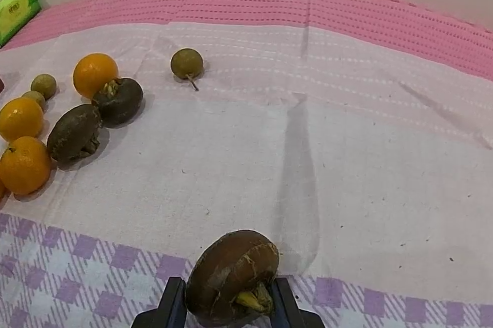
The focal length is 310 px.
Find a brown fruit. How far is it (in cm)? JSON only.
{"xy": [231, 278], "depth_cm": 10.1}
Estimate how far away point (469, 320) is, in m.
0.11
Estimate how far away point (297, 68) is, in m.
0.22
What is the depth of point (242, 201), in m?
0.16
